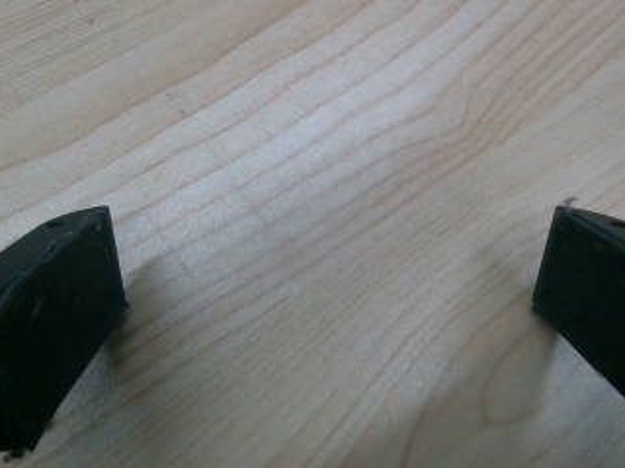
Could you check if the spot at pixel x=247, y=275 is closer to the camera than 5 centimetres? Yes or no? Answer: No
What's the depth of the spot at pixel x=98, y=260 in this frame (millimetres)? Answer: Approx. 76 millimetres
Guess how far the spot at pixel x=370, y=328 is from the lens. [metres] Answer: Approx. 0.096 metres
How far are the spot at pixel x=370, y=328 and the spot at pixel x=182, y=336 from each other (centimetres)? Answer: Approx. 4.2 centimetres
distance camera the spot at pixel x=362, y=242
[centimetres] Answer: Approx. 10.4 centimetres
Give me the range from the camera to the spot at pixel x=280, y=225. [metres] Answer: Approx. 0.105 metres
